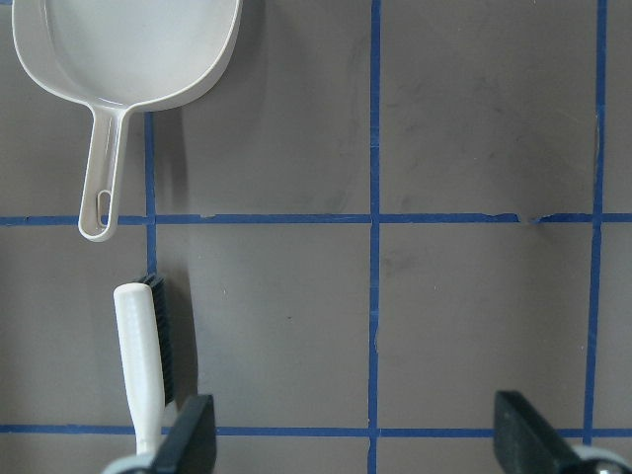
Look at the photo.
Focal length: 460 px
The range from the camera to the dustpan handle @ (106, 158) is 43.9 centimetres.
Compared with the fingertips, the dustpan handle @ (106, 158) sits off to the side by 21.7 centimetres to the left.
In the gripper's camera frame, the direction toward the dustpan handle @ (106, 158) is up.
